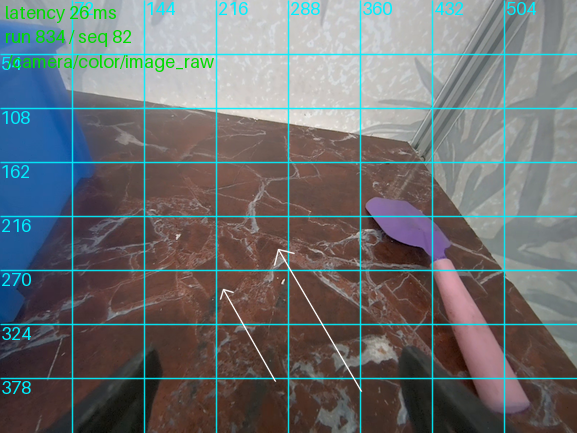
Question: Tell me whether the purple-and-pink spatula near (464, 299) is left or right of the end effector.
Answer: The side of the gripper that the purple-and-pink spatula near (464, 299) is on is the right.

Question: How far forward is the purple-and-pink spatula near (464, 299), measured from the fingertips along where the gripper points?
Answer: Ignoring sideways offset, the purple-and-pink spatula near (464, 299) is ahead of the fingertips along the gripper's axis by 8.4cm.

